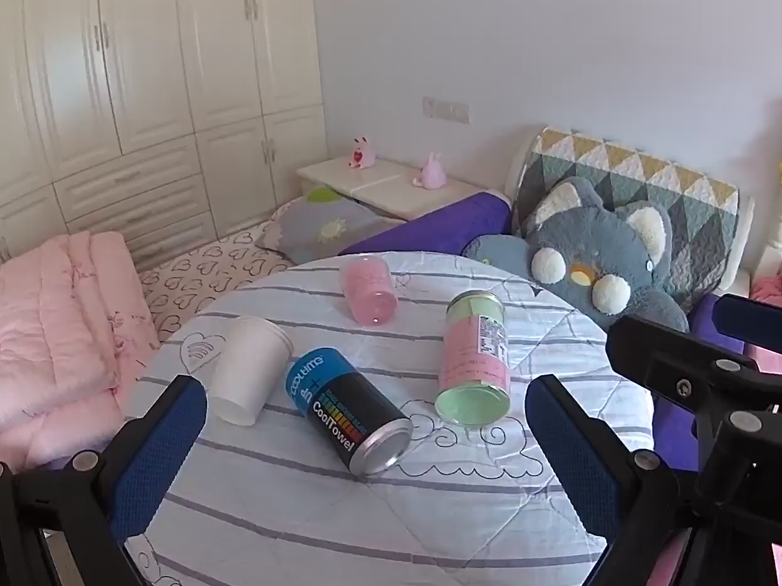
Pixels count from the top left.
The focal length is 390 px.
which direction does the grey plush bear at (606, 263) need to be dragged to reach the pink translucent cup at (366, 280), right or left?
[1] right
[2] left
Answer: 2
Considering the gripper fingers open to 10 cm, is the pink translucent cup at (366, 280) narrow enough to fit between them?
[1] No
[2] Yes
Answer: 2
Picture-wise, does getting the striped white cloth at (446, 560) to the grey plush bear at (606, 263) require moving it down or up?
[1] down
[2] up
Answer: 2
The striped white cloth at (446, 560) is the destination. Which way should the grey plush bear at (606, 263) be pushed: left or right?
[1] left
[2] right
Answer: 1
